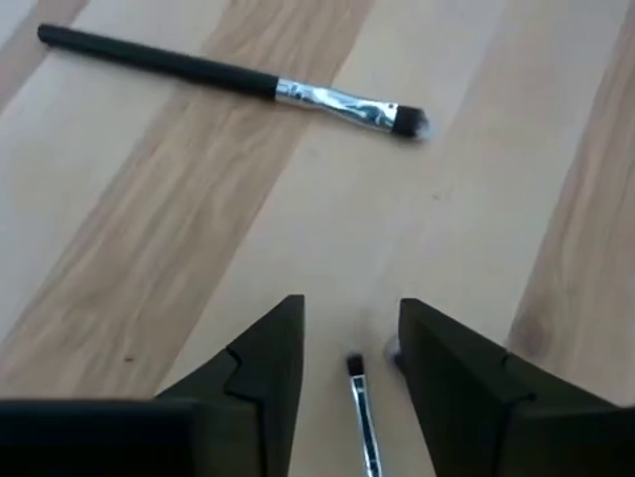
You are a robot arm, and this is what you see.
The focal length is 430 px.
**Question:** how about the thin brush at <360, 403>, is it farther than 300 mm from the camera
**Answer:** No

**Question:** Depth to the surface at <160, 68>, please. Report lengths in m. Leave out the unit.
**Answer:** 0.145

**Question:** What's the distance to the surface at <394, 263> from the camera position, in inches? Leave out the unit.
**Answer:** 5.4

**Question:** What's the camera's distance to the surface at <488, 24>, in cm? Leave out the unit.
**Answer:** 16.2

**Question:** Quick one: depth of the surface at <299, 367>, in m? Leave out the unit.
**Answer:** 0.092

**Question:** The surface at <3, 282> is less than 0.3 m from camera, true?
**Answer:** Yes

